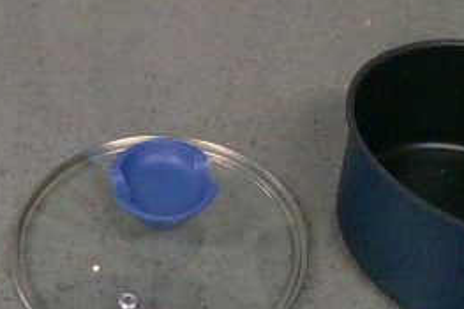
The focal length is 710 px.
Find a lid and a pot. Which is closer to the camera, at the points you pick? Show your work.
Lid: pixel (140, 293), depth ≈ 37.8 cm
Pot: pixel (461, 126), depth ≈ 46.9 cm
Depths: 37.8 < 46.9
Closer: lid
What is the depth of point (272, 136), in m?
0.497
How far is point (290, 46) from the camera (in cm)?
59.8
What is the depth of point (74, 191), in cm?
44.4
